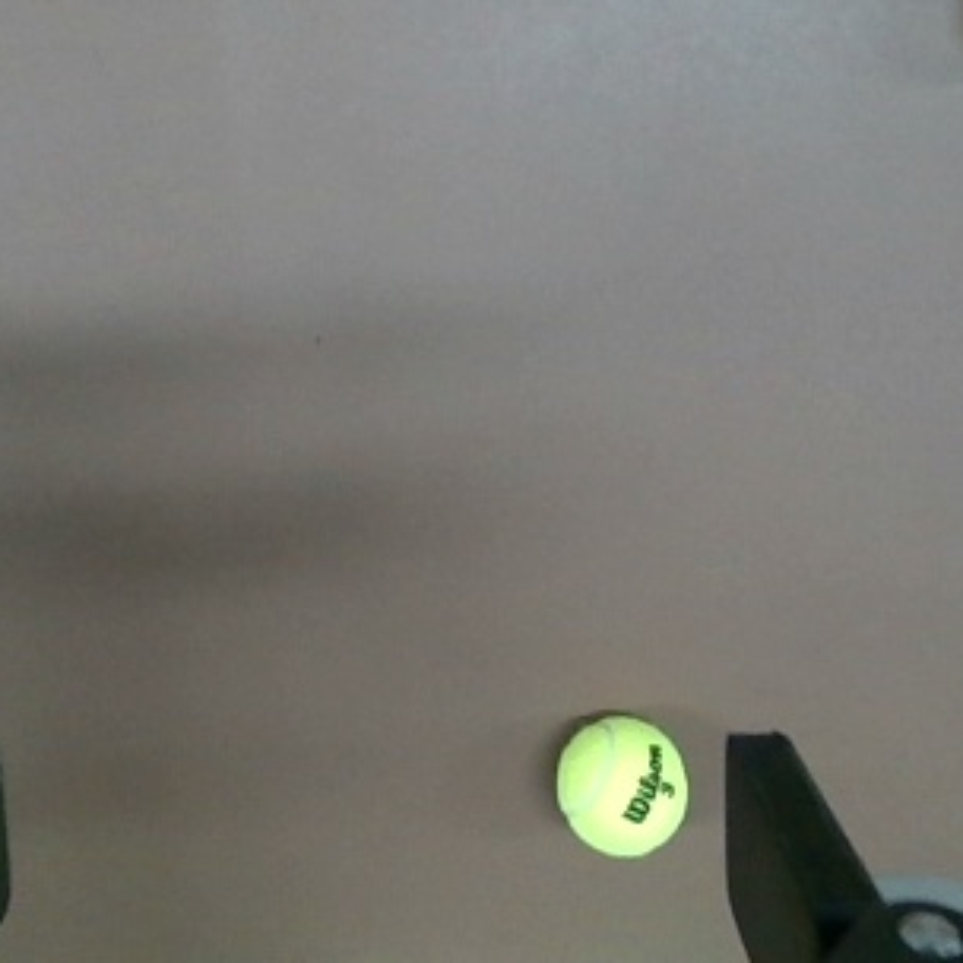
width (the tennis ball) (cm): 6.9
depth reading for the tennis ball (cm): 62.5
